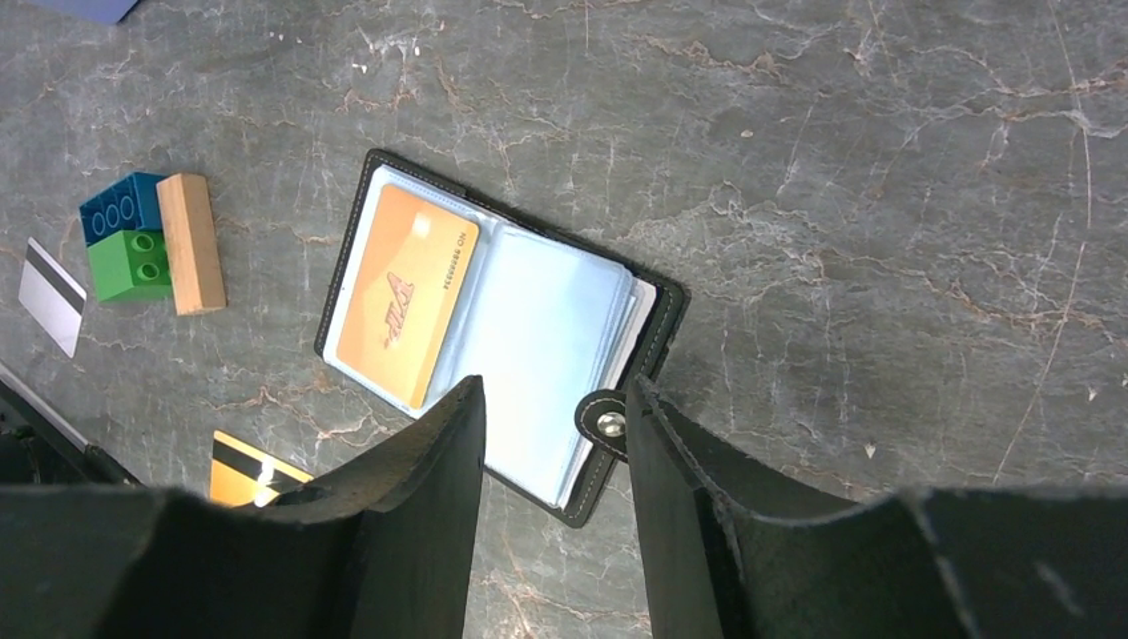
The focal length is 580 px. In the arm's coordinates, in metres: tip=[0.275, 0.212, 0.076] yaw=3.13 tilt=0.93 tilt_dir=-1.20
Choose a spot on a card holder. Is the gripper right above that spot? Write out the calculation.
Card holder: pixel (671, 300)
Spot straight below the gripper: (632, 360)
Error right in the image ≈ 0.012 m
Error up in the image ≈ 0.021 m
Image right, in the arm's axes = (cos(yaw), sin(yaw)) = (cos(3.13), sin(3.13)) = (-1.000, 0.012)
Image up, in the arm's axes = (-sin(yaw), cos(yaw)) = (-0.012, -1.000)
Move = error right * image right + error up * image up = 0.012 * (-1.000, 0.012) + 0.021 * (-0.012, -1.000) = (-0.012, -0.021) m
New position = tip + move = (0.275, 0.212) + (-0.012, -0.021) = (0.263, 0.191) m
Length of the move = sqrt((-0.012)^2 + (-0.021)^2) = 0.024 m
Lined up (within 0.02 m)? 0.024 >= 0.02, so no
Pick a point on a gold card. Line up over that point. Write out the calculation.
Gold card: pixel (421, 238)
Spot straight below the gripper: (632, 360)
Error right in the image ≈ -0.095 m
Error up in the image ≈ 0.047 m
Image right, in the arm's axes = (cos(yaw), sin(yaw)) = (cos(3.13), sin(3.13)) = (-1.000, 0.012)
Image up, in the arm's axes = (-sin(yaw), cos(yaw)) = (-0.012, -1.000)
Move = error right * image right + error up * image up = -0.095 * (-1.000, 0.012) + 0.047 * (-0.012, -1.000) = (0.094, -0.048) m
New position = tip + move = (0.275, 0.212) + (0.094, -0.048) = (0.369, 0.164) m
Length of the move = sqrt(0.094^2 + (-0.048)^2) = 0.106 m
Lined up before the move (within 0.02 m)? 0.106 >= 0.02, so no
